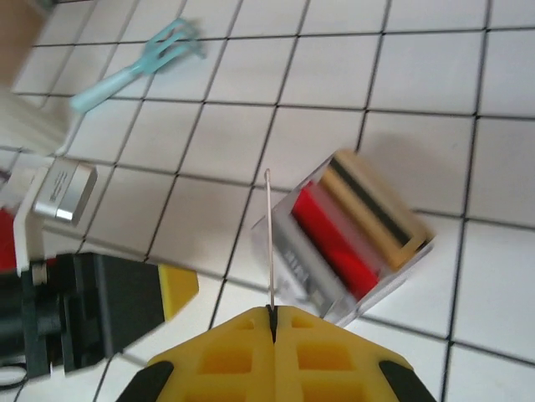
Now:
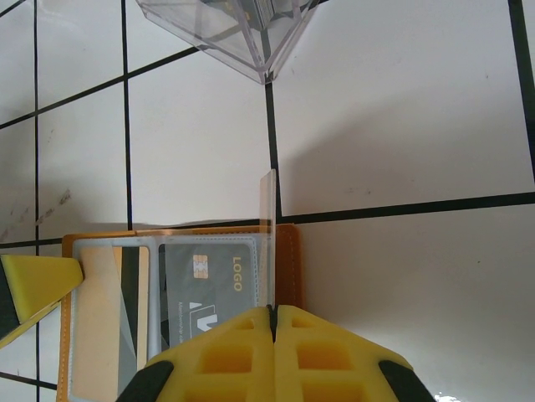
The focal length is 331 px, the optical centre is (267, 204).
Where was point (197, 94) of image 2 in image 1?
hidden
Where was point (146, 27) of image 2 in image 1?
[250, 257]
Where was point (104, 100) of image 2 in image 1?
[204, 284]
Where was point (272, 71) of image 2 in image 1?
hidden
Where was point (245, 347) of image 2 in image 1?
on the gripper
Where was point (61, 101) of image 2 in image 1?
[170, 262]
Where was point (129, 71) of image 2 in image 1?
[228, 277]
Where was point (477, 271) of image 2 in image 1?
out of view
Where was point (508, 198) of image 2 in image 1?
out of view
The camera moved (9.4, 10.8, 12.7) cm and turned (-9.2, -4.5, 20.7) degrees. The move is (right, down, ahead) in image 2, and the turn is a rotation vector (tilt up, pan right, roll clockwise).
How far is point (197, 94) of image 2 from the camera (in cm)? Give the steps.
In image 1: hidden, so can't triangulate
Depth by eye ≈ 18.2 cm
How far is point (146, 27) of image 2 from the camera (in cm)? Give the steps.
In image 1: (250, 257)
Lens distortion: small
Without the rotation = (250, 257) rotated by (9.2, 4.5, -20.7) degrees = (286, 202)
Disparity in y = 202 - 27 = 175 px
Pixels from centre = 202 - 204 = -2 px
Depth = (focal length × move down - pixels from centre × move ahead) / disparity = (331 × 10.8 - (-2) × 12.7) / 175 = (3574.8 - (-25.4)) / 175 = 3600.2 / 175 = 20.6 cm
